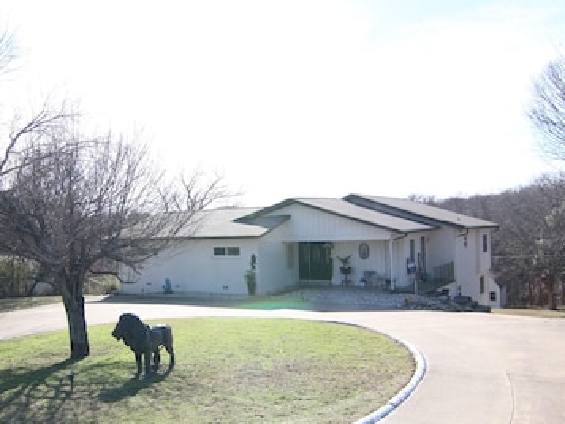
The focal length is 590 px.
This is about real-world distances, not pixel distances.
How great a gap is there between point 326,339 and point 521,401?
520 cm

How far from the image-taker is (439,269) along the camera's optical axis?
27996 millimetres

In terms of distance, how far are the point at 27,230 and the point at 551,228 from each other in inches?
1456

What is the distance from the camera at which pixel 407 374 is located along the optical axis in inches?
369

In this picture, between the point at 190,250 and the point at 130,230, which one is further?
the point at 190,250

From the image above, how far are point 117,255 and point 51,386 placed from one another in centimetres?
279

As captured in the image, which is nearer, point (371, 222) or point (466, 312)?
point (466, 312)

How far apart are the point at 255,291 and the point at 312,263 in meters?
3.86

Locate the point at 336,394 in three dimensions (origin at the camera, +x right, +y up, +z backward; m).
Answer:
(0.75, -2.56, -8.11)

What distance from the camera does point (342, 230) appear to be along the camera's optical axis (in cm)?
2492

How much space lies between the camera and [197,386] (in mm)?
8634

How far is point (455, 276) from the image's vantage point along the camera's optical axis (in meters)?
29.1

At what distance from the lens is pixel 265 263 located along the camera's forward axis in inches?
977

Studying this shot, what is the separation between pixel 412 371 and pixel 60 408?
5468 millimetres

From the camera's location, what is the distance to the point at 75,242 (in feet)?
34.9

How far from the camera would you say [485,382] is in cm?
890

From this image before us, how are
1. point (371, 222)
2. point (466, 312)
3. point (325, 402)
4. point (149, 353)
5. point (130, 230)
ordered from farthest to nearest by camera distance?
1. point (371, 222)
2. point (466, 312)
3. point (130, 230)
4. point (149, 353)
5. point (325, 402)

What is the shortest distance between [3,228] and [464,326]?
1100cm

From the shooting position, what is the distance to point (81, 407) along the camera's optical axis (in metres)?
7.77

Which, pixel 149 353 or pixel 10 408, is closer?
pixel 10 408

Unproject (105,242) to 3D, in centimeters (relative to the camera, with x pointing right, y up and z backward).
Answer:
(-333, -59, -1080)

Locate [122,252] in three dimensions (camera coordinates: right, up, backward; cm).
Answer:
(-309, -79, -1111)

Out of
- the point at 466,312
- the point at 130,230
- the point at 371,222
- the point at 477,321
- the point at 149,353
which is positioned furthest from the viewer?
the point at 371,222
